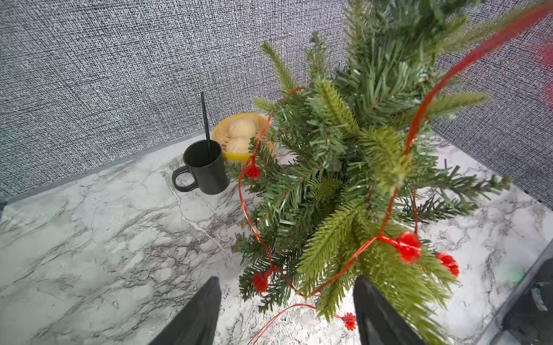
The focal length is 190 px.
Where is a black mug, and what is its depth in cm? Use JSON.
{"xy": [206, 171], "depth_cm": 40.2}
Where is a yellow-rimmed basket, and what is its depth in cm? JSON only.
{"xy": [221, 131], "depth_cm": 52.3}
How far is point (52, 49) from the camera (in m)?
0.373
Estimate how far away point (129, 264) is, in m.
0.370
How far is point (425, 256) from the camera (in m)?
0.140
